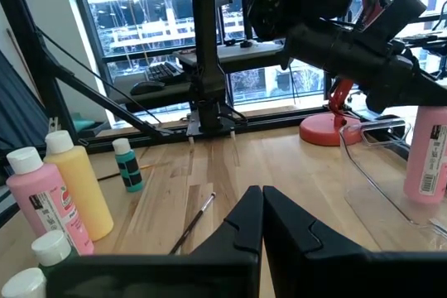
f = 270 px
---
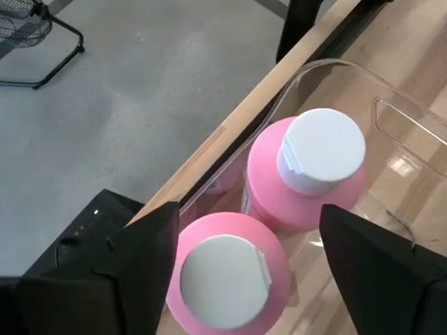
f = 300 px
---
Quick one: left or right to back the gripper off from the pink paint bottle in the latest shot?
left
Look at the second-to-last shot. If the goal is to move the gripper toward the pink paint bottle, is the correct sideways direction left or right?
right
